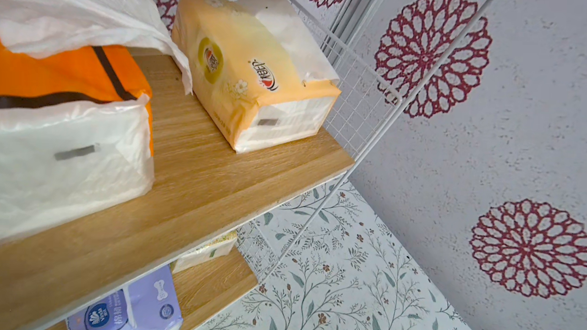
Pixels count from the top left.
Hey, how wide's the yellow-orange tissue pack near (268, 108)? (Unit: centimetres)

~7.4 centimeters

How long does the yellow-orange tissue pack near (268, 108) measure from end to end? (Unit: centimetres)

~14.0 centimeters

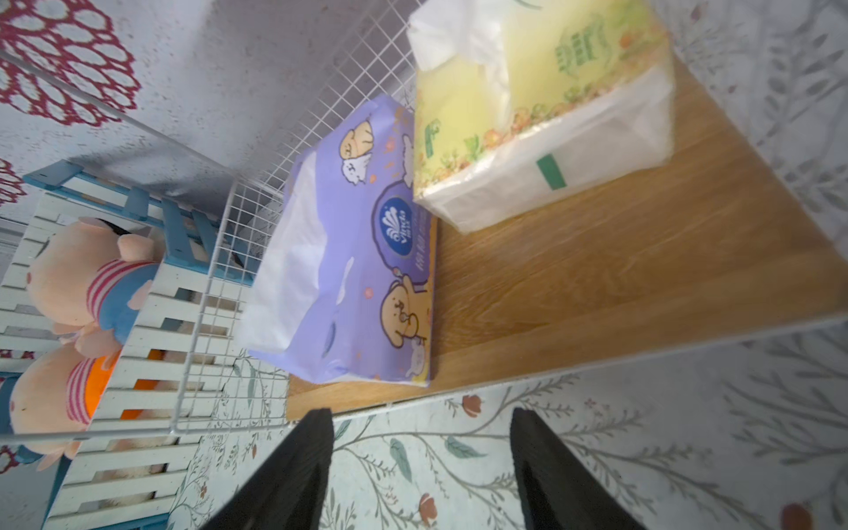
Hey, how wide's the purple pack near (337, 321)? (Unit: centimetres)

~9.1 centimeters

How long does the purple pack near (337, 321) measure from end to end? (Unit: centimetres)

~13.3 centimeters

